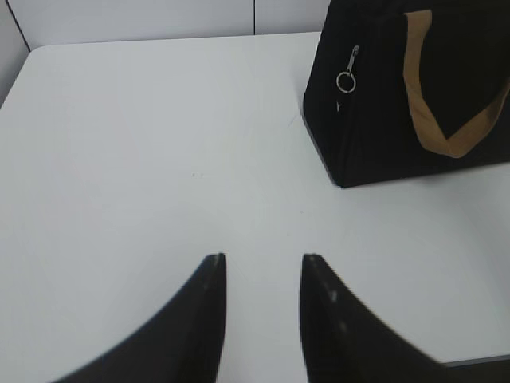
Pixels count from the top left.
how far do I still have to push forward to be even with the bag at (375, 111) Roughly 10.6 inches
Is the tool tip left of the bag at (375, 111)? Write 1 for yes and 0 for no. 1
